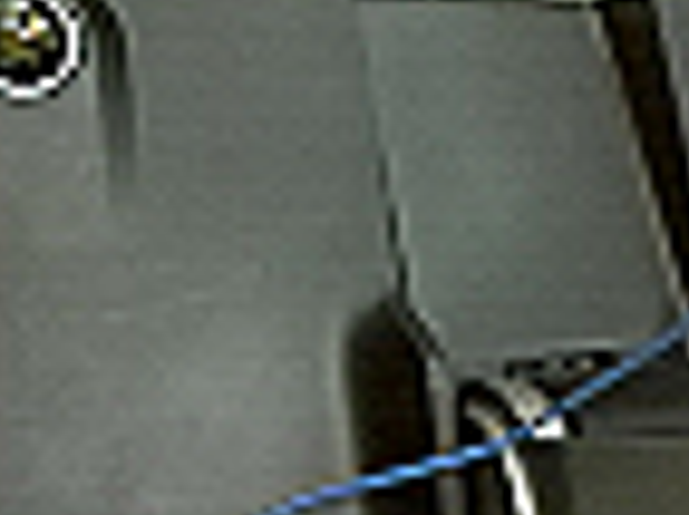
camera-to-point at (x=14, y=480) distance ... 38.6 cm
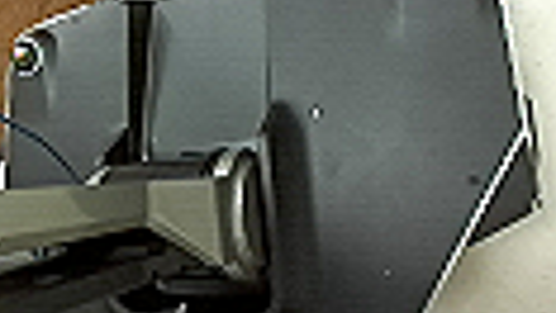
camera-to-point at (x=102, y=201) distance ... 26.1 cm
